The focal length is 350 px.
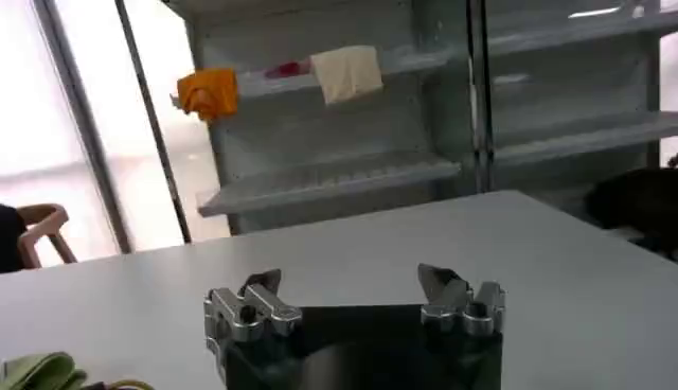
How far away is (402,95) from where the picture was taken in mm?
1479

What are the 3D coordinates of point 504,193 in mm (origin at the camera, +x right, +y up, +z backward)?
(297, 15, -644)

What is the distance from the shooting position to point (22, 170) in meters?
1.80

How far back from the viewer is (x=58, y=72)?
165.8 centimetres

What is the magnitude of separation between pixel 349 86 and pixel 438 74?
398 mm

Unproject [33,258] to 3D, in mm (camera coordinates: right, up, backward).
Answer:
(-1194, -217, -1337)

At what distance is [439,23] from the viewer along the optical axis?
119.0 cm

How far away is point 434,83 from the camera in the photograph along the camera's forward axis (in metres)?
1.34

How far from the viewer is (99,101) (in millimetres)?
1703

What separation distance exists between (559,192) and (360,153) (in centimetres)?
91.8

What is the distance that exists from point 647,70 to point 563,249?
1.61 meters

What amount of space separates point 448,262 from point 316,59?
2.872 ft

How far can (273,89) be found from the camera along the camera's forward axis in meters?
1.14

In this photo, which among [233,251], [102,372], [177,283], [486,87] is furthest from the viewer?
[486,87]

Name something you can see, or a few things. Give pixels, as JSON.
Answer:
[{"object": "shirt", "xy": [37, 371]}]

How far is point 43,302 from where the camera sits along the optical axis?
507 millimetres

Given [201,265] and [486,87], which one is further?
[486,87]

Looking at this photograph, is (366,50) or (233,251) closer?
(233,251)
